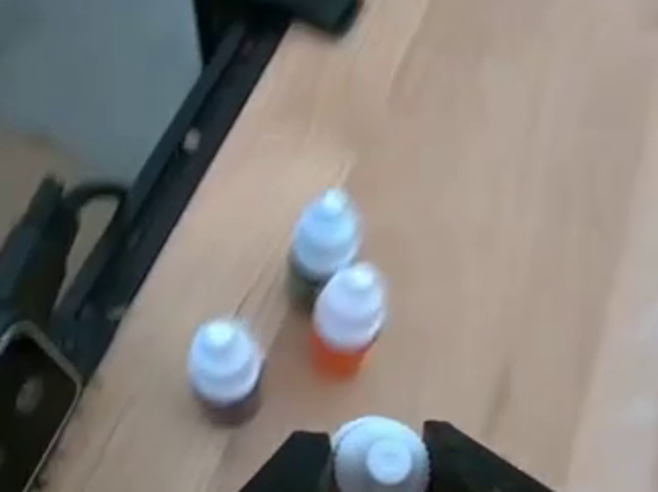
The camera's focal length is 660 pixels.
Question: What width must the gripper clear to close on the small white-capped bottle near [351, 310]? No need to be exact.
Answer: 0.02 m, roughly.

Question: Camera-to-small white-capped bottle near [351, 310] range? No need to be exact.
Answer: It's roughly 0.16 m from the lens.

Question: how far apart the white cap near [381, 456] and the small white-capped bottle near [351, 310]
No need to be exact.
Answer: Around 0.07 m.

